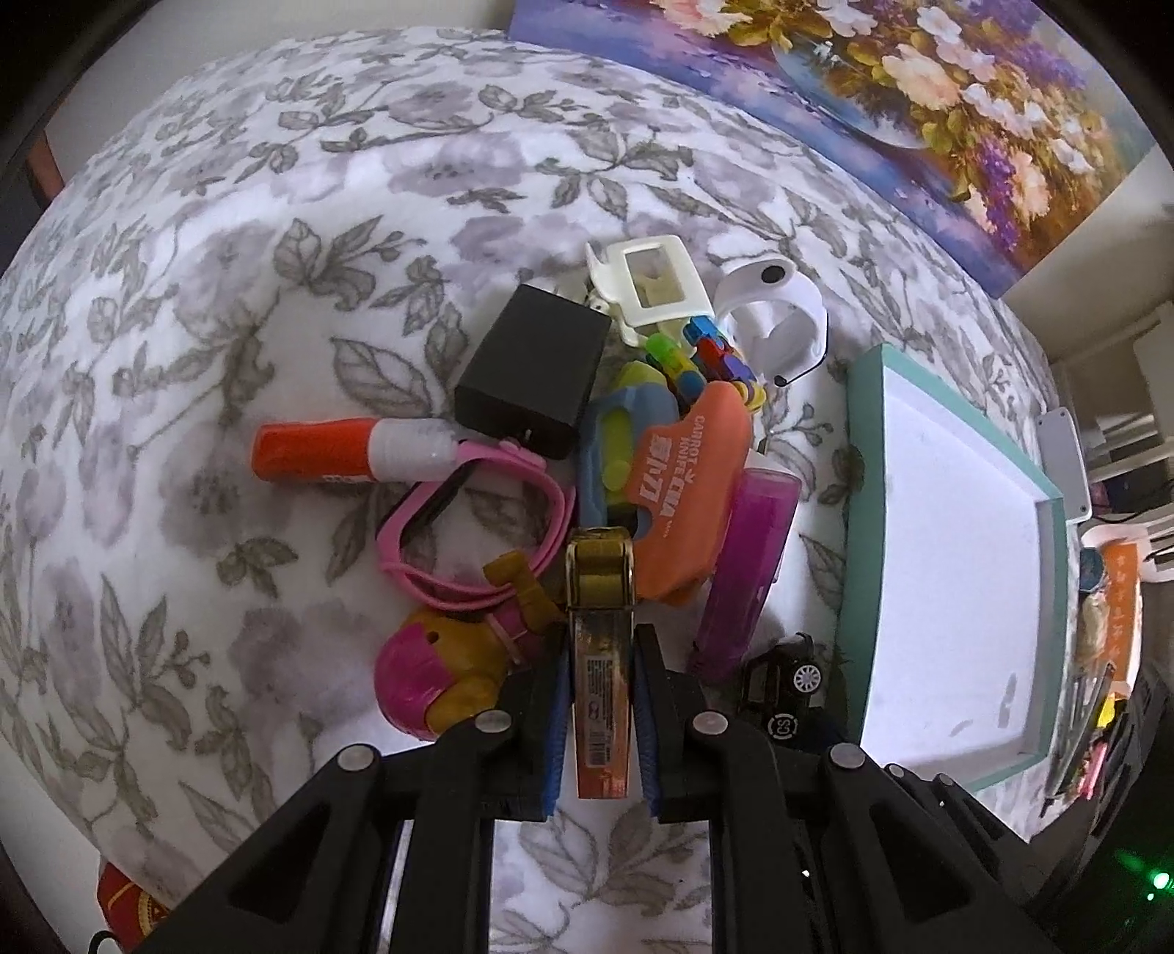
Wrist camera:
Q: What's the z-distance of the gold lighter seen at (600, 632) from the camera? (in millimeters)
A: About 102 mm.
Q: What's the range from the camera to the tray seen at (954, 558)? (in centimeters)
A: Depth: 20.7 cm.
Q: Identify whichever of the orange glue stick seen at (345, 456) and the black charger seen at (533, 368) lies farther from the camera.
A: The black charger sits farther back.
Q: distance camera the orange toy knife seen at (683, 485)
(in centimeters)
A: It's 12.4 cm away.
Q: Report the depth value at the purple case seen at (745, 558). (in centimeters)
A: I'd estimate 13.1 cm.
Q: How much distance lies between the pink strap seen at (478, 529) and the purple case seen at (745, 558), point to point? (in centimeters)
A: Straight line: 8.8 cm.
